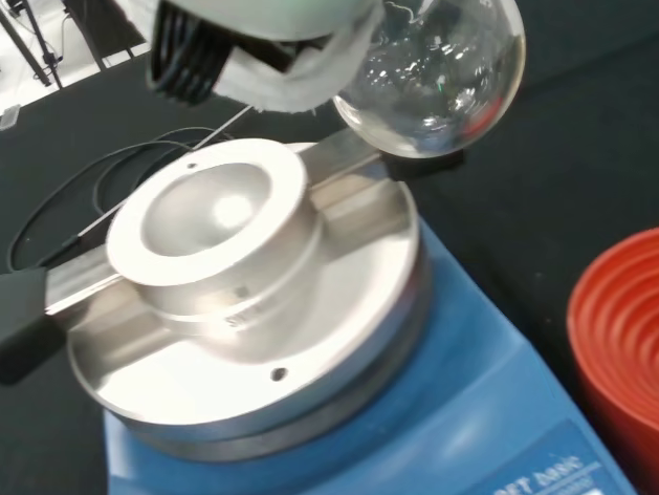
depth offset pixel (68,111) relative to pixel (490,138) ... 27 cm
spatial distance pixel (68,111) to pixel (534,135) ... 50 cm
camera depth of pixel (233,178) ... 25 cm
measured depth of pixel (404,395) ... 22 cm
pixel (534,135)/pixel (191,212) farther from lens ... Pixel (534,135)
